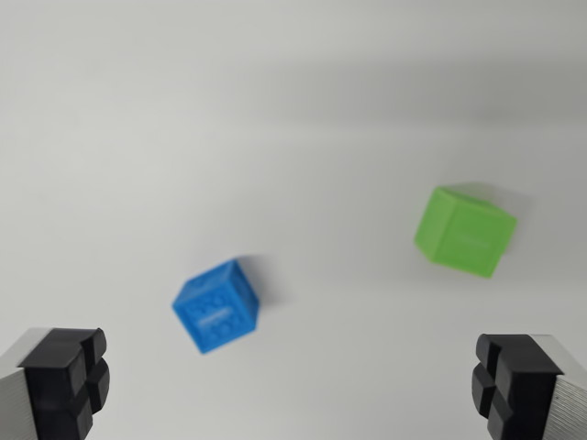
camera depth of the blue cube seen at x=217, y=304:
15.5 in.
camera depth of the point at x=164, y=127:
16.0 in.
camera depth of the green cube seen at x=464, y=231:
14.8 in.
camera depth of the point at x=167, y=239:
17.0 in.
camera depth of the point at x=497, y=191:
16.6 in.
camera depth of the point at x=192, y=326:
15.6 in.
